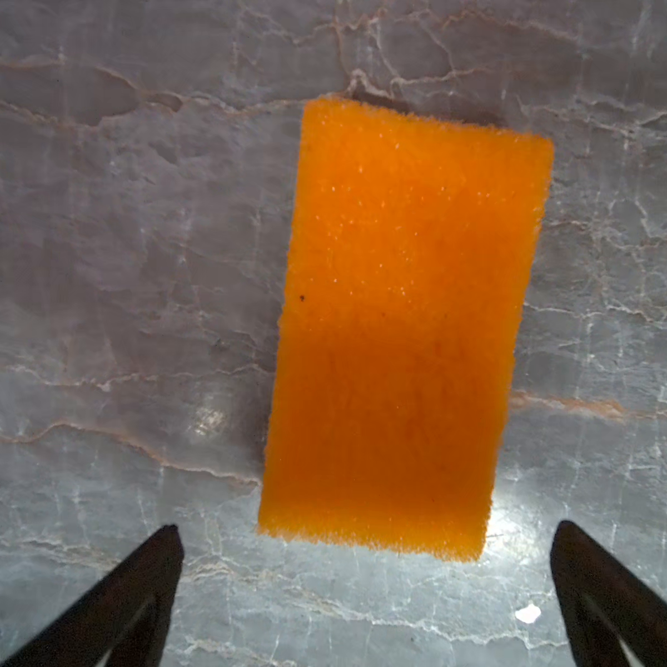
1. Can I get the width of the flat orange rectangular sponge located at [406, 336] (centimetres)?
about 6.5 centimetres
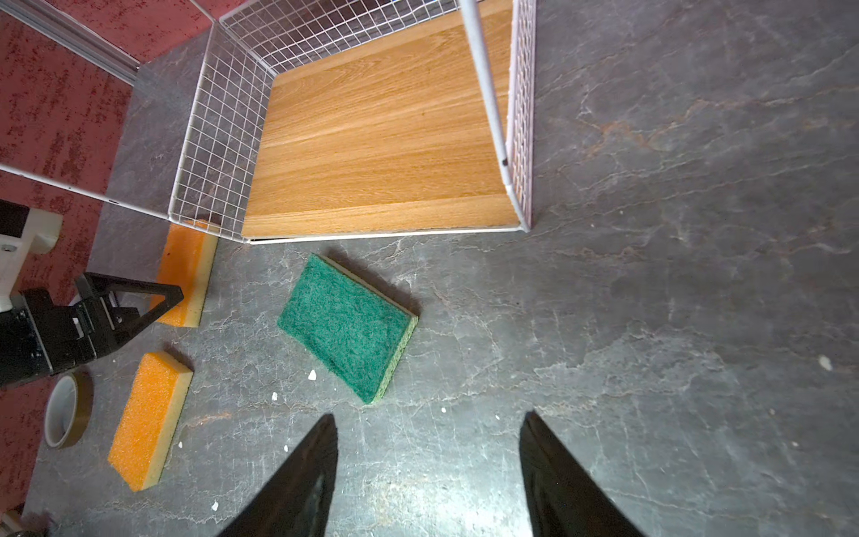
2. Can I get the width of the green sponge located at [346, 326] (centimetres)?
about 7.2 centimetres
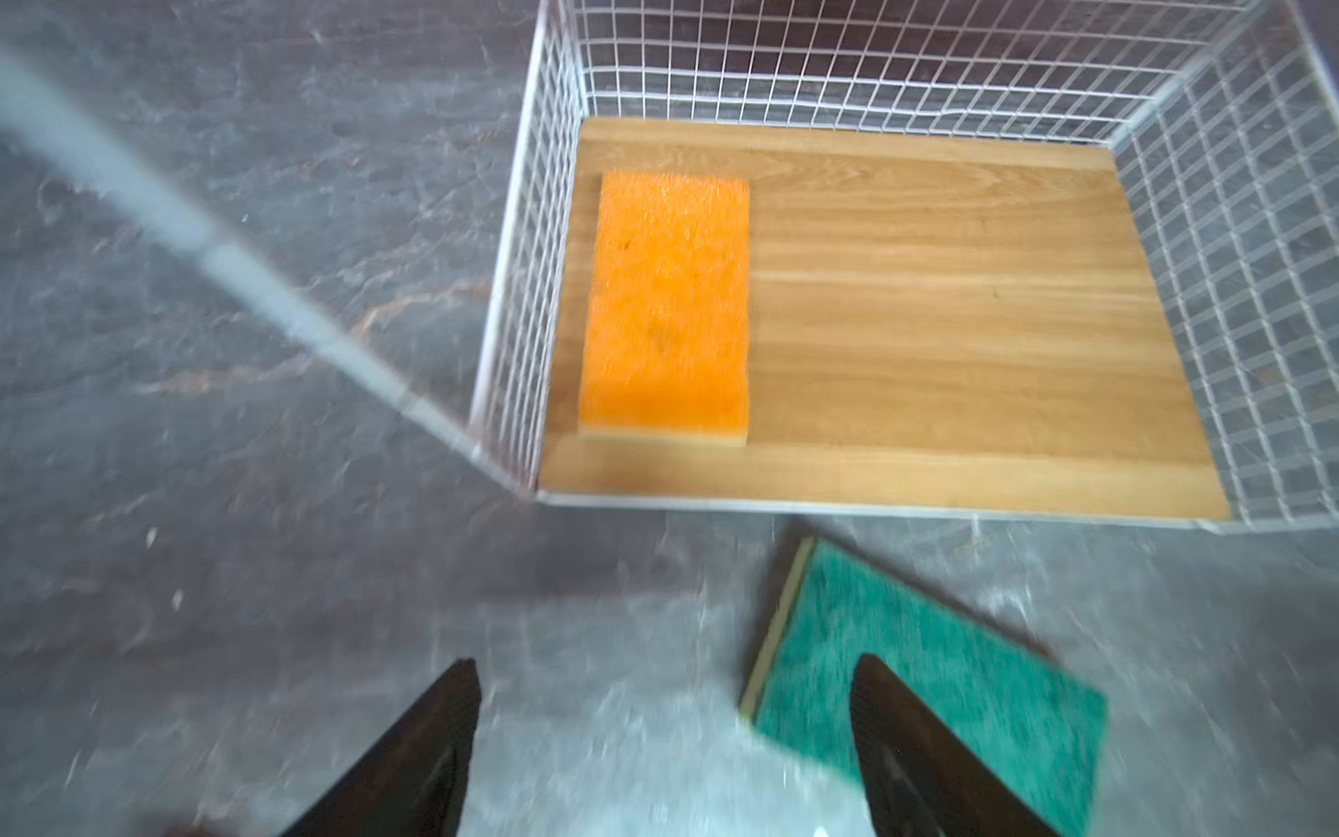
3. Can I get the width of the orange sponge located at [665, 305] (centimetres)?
about 6.7 centimetres
